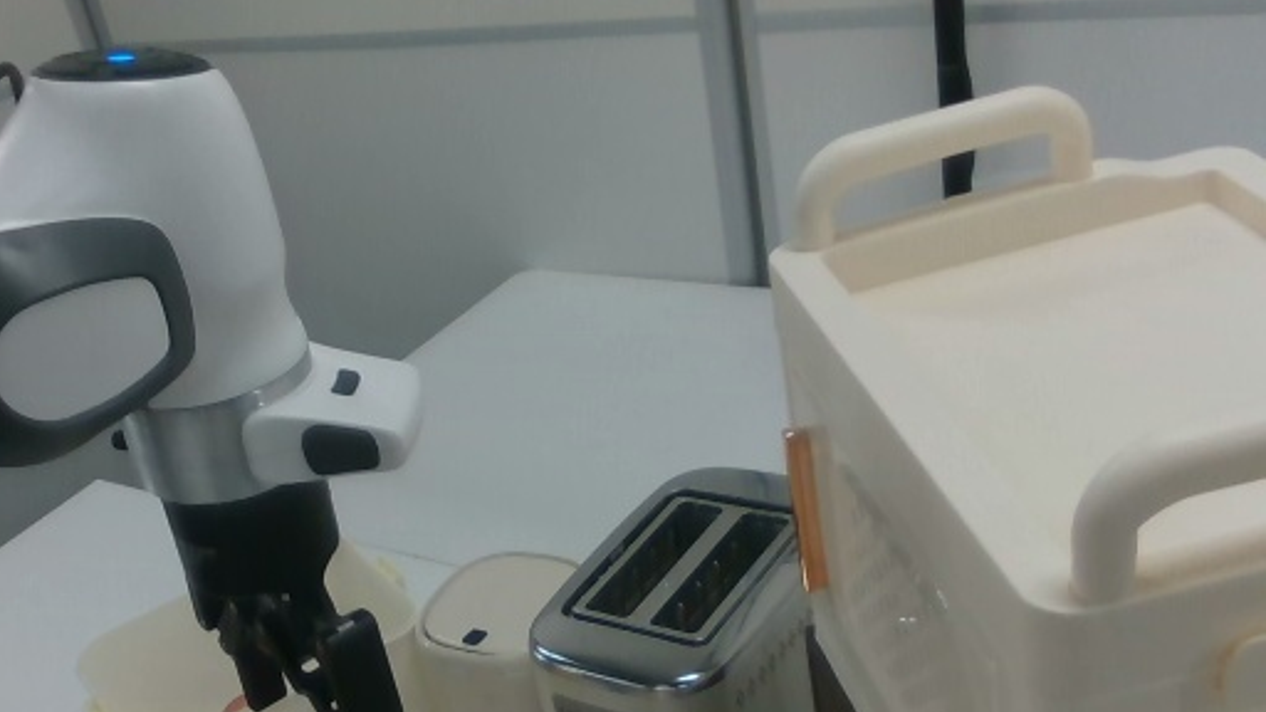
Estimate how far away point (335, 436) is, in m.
0.628
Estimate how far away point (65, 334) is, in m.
0.540
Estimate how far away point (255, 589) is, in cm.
67.2
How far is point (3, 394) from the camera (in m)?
0.534
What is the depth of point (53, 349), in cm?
53.9
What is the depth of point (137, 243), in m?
0.557
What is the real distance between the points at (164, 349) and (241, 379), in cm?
5.0
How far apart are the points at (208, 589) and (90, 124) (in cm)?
21.7
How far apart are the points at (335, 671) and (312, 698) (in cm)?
4.2
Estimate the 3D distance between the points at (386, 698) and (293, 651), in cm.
5.2
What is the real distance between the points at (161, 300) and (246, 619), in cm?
21.0
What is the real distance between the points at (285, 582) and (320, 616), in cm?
2.4
